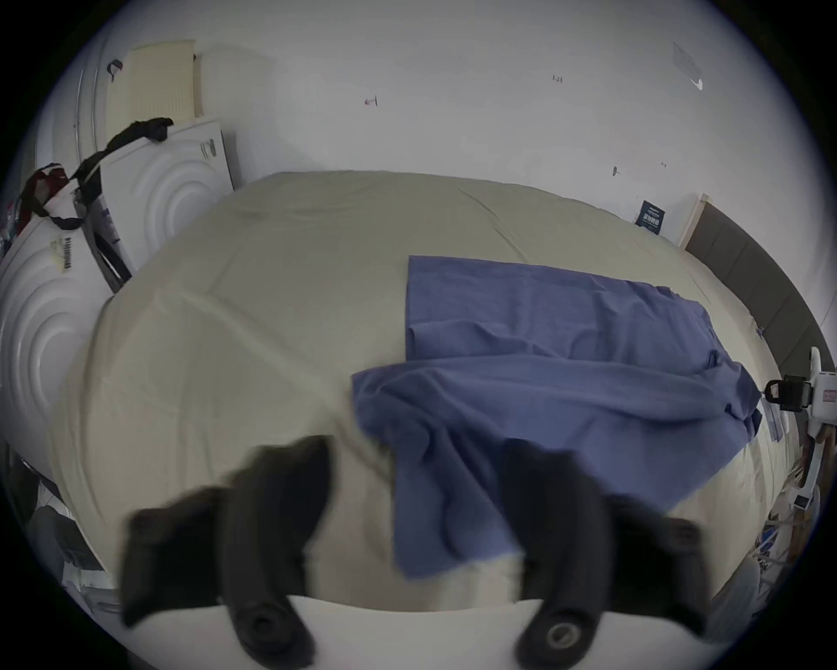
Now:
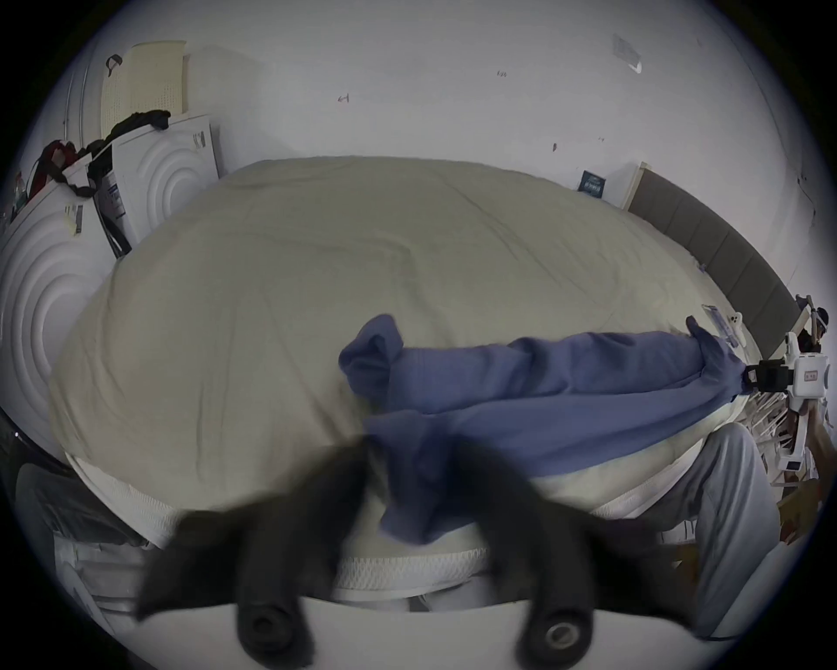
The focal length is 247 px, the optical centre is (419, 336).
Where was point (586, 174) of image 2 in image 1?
[646, 205]
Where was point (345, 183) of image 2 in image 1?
[352, 223]
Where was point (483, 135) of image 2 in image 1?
[534, 153]
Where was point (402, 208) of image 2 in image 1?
[420, 287]
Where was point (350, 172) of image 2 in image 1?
[366, 200]
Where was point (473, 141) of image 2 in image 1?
[522, 160]
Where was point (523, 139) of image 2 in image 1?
[580, 161]
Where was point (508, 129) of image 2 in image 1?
[563, 148]
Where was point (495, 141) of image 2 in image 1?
[548, 161]
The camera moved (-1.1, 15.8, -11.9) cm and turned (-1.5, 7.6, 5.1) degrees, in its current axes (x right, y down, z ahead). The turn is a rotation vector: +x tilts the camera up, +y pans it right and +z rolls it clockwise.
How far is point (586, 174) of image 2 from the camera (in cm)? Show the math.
Same point in image 1: (646, 205)
Lens distortion: too large to triangulate
Depth by eye ≈ 93.4 cm
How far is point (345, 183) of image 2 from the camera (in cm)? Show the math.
Same point in image 1: (352, 223)
Lens distortion: too large to triangulate
Depth by eye ≈ 47.7 cm
